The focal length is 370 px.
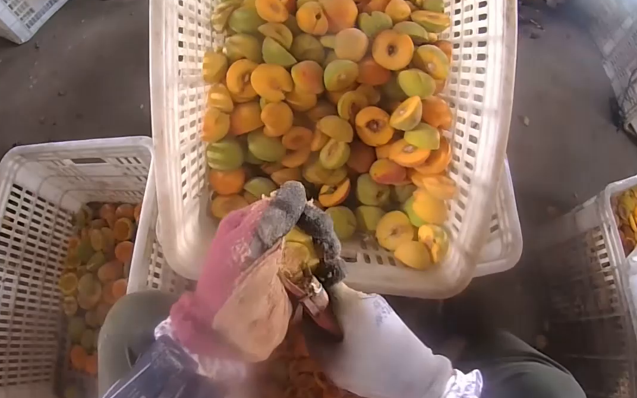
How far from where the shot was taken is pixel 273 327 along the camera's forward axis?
243mm

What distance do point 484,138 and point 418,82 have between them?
0.343 feet

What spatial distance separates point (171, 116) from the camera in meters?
0.345

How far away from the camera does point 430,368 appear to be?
227 mm

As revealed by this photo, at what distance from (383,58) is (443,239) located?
230 millimetres

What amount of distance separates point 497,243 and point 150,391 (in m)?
0.489

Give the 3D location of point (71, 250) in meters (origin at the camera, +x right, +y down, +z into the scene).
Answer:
(-0.537, 0.096, 0.668)

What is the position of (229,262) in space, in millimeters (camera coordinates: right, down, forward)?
(-59, 42, 238)

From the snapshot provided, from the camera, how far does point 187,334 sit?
231 mm

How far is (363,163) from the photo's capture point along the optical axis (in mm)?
487

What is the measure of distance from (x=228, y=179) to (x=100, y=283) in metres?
0.370

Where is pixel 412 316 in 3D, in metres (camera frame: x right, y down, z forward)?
(0.191, 0.220, 0.677)

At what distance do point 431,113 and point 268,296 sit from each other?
317mm

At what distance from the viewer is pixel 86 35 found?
90.9 cm

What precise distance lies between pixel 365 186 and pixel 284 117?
0.137 metres

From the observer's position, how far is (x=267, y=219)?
0.804 ft

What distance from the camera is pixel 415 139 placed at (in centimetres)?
43.7

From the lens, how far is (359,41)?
435 millimetres

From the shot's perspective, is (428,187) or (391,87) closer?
(428,187)
